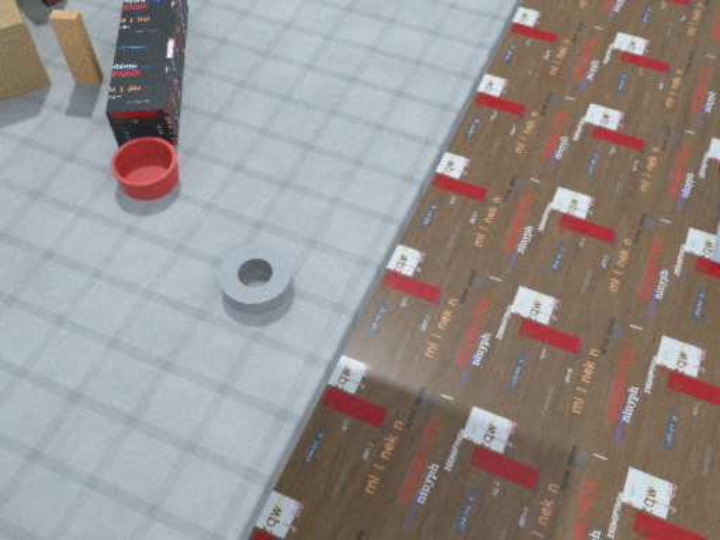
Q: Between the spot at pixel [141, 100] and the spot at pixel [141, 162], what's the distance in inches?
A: 2.5
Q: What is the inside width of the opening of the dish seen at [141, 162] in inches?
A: 2.3
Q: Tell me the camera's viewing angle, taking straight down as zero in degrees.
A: 34
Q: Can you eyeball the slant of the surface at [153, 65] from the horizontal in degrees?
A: 0
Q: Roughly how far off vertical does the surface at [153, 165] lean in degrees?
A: 88
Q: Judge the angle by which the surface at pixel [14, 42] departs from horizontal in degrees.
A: 90
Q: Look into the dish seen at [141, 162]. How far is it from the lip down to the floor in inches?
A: 0.9
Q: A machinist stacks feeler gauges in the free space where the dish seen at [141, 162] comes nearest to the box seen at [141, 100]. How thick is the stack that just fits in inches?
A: 0.5
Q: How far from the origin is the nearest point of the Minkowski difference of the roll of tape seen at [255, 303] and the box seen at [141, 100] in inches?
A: 6.7
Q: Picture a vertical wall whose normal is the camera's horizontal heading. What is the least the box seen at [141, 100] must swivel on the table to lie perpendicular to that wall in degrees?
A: 4
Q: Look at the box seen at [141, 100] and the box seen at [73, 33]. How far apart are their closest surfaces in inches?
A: 1.1
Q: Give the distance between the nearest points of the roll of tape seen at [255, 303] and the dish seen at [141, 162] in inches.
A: 4.5
